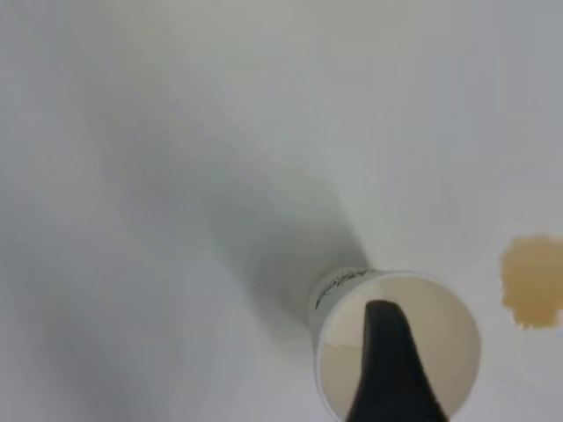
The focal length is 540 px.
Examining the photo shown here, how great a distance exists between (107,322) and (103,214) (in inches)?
2.95

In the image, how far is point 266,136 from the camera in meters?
0.377

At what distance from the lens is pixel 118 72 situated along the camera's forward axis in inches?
14.26

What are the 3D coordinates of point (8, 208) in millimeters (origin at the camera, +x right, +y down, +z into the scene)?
(-186, -6, 362)

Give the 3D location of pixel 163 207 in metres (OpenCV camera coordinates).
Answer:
(-0.086, -0.007, 0.374)

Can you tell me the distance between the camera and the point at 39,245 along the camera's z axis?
0.367 metres

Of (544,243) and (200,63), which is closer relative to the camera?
(200,63)

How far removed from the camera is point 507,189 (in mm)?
401

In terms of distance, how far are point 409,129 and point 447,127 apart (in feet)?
0.092

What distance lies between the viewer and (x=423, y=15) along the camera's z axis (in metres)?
0.383

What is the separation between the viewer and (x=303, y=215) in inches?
15.19

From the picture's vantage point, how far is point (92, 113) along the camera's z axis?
14.28 inches

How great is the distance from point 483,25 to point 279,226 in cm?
20.5

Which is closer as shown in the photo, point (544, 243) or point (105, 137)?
point (105, 137)

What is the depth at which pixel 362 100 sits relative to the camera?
383 mm

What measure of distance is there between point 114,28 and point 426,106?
220mm

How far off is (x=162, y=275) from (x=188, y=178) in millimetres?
71

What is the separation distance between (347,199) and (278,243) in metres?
0.060

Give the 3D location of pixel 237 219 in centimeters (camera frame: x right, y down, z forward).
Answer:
(-3.6, 0.1, 38.1)

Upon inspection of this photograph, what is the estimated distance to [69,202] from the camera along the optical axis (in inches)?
14.43
